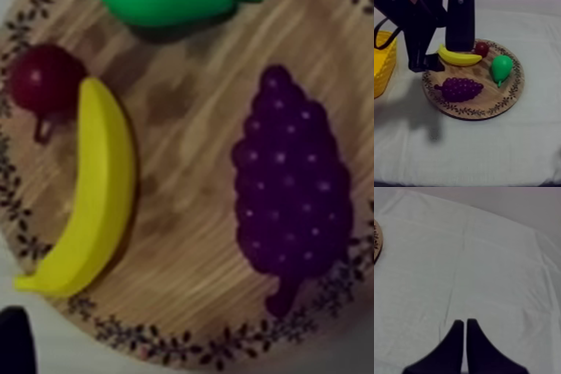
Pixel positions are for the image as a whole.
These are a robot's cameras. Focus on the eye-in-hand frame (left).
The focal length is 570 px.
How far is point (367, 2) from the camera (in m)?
0.314
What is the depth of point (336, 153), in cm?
31.0
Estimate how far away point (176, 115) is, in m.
0.371
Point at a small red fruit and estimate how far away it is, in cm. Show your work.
Pixel: (46, 79)
Edge pixels: (29, 110), (66, 52)
Size in pixels = √((66 − 29)² + (110 − 52)²) = 69 px
Physical size ≈ 4.6 cm
Depth = focal length × physical size ÷ size in pixels = 570 × 4.6 ÷ 69 = 38.0 cm
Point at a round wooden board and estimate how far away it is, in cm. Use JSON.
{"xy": [185, 123], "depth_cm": 36.9}
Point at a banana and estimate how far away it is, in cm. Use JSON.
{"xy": [94, 187], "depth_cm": 35.3}
